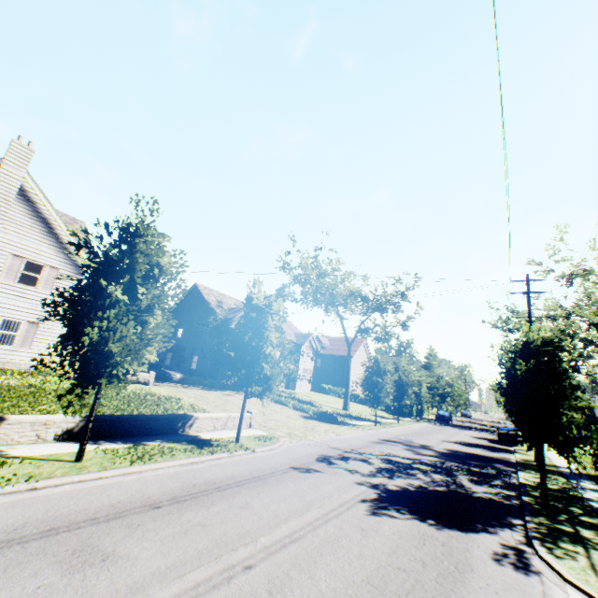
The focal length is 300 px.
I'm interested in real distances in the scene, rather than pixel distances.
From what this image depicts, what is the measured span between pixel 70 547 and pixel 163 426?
8.22 m

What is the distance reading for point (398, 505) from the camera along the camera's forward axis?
855 cm

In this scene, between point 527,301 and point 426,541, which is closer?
point 426,541

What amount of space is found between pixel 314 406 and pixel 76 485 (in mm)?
25190

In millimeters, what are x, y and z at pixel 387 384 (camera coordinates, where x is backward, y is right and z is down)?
(-26328, 7775, 7528)

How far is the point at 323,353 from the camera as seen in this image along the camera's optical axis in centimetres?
5712

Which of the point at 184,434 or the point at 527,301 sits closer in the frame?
the point at 184,434

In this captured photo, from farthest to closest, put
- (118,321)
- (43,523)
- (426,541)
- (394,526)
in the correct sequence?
(118,321), (394,526), (426,541), (43,523)

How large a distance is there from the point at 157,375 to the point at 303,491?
25565 millimetres

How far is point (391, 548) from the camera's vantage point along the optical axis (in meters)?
6.09

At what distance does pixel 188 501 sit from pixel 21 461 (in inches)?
172

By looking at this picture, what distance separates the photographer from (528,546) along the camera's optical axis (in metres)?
7.16

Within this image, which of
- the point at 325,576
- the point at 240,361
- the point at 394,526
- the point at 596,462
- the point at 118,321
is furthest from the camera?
the point at 596,462

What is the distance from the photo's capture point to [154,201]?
8.99 m

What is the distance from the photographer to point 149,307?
8570mm

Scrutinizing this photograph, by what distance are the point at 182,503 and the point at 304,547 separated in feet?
9.62

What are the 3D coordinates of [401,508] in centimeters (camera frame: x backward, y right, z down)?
(-830, 284, 583)

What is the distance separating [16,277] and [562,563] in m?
25.2

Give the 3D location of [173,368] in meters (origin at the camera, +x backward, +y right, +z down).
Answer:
(-30.83, -12.96, 7.18)

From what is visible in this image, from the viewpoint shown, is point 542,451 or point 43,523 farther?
point 542,451

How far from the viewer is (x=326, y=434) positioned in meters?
18.3

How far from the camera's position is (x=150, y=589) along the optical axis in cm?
409

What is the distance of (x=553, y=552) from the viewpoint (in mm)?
6773
